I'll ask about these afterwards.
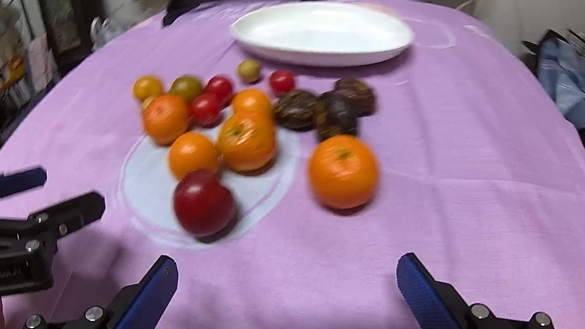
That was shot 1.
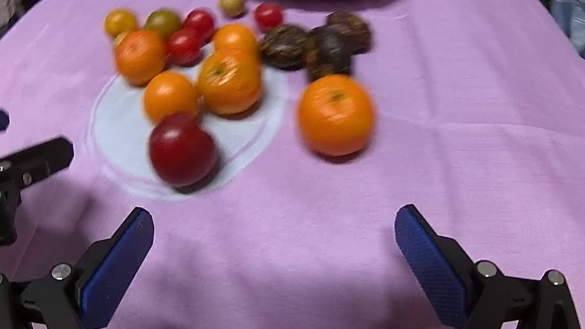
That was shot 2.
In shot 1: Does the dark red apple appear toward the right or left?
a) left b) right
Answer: a)
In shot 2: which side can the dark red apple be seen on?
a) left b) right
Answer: a)
